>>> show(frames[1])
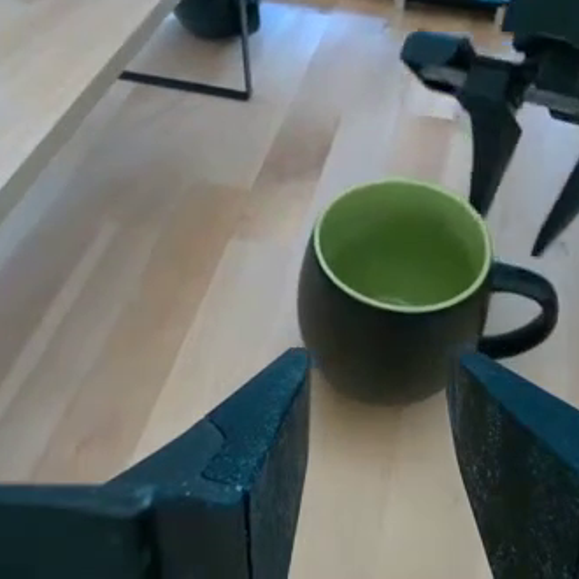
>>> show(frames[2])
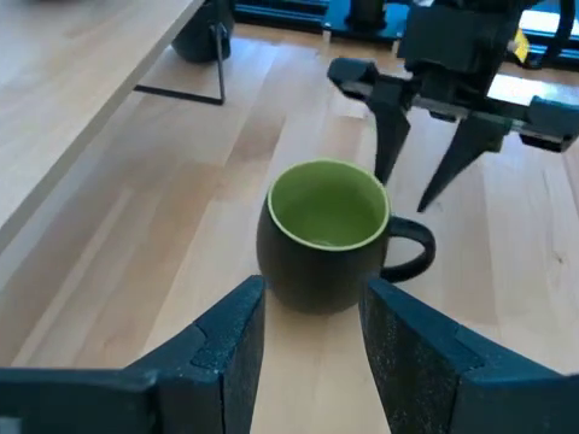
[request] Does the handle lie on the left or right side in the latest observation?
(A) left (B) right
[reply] B
